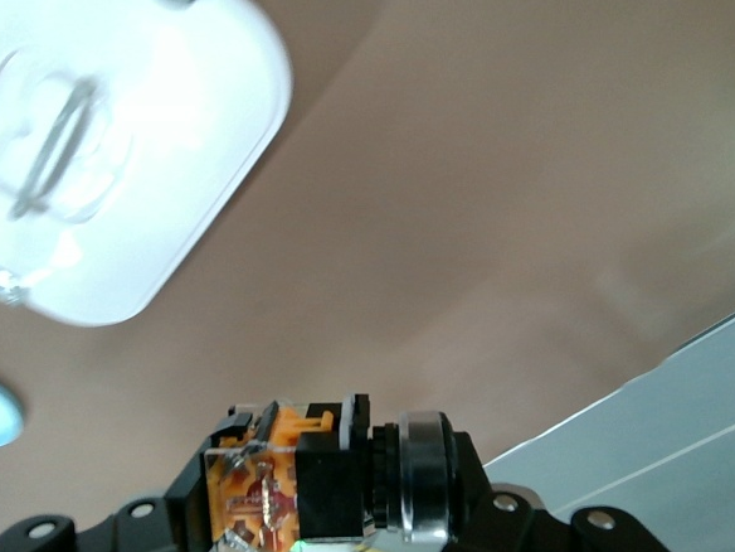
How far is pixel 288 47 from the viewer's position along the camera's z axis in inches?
18.21

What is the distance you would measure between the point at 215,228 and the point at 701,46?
544 mm

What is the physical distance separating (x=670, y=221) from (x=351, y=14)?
1.451ft

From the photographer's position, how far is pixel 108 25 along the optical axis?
311 millimetres

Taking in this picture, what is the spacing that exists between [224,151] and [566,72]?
0.345 m

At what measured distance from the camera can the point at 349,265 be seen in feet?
2.012

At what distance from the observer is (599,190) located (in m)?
0.558

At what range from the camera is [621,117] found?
0.509 m

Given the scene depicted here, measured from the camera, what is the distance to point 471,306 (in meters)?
0.659

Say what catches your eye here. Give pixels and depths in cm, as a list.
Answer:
- orange switch [285, 482]: 12.4 cm

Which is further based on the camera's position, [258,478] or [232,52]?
[232,52]

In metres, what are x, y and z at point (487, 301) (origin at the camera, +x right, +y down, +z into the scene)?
(0.161, 0.035, 0.654)

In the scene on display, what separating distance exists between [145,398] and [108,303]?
36.2cm

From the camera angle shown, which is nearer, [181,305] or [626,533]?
[626,533]

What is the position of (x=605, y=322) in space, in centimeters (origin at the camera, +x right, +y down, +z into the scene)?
(33.5, 6.5, 68.1)

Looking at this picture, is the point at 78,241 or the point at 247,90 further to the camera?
the point at 78,241

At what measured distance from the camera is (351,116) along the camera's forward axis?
0.503 m

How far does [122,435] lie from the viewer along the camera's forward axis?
813mm
